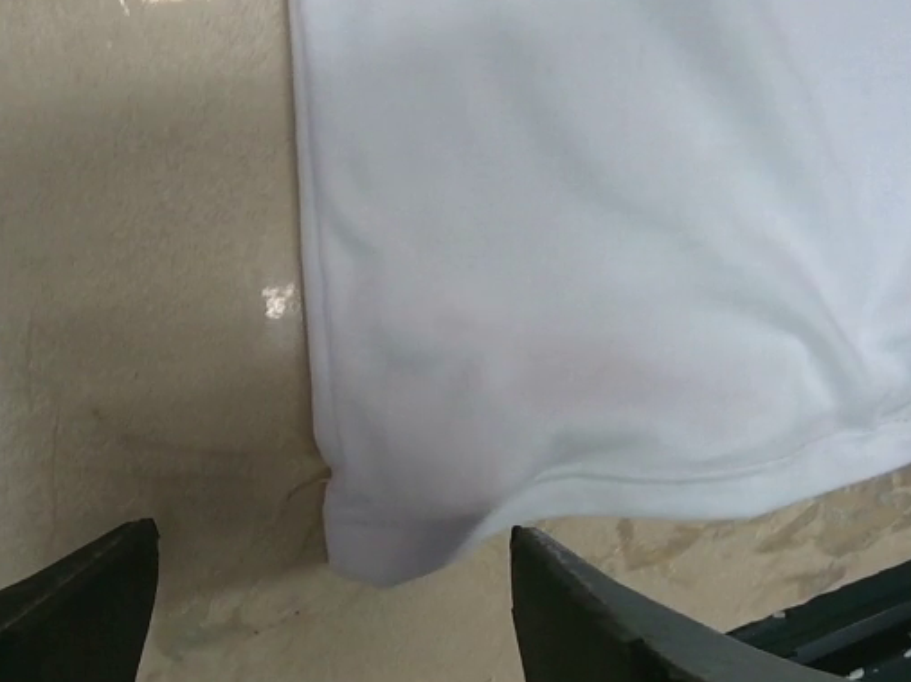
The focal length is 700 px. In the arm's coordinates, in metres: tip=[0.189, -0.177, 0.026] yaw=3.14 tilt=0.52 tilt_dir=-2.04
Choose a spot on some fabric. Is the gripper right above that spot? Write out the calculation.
Fabric: pixel (620, 222)
Spot straight below the gripper: (318, 510)
Offset right in the picture ≈ 0.067 m
Offset up in the picture ≈ 0.063 m
Picture right, in the arm's axes = (cos(yaw), sin(yaw)) = (cos(3.14), sin(3.14)) = (-1.000, 0.002)
Picture up, in the arm's axes = (-sin(yaw), cos(yaw)) = (-0.002, -1.000)
Move = offset right × picture right + offset up × picture up = 0.067 × (-1.000, 0.002) + 0.063 × (-0.002, -1.000) = (-0.067, -0.063) m
Target = tip + move = (0.189, -0.177) + (-0.067, -0.063) = (0.122, -0.240) m
Length of the move = √((-0.067)² + (-0.063)²) = 0.092 m
Lined up (within 0.02 m)? 0.092 ≥ 0.02, so no
